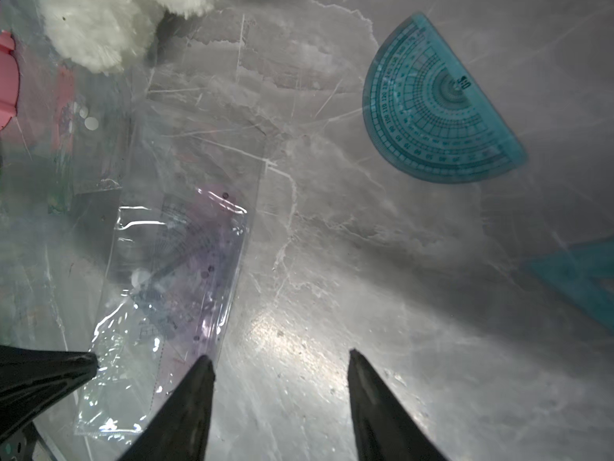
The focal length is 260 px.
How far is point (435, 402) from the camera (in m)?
0.143
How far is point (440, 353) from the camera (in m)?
0.143
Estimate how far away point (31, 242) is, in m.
0.336
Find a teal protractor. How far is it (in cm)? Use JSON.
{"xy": [443, 108], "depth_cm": 14.8}
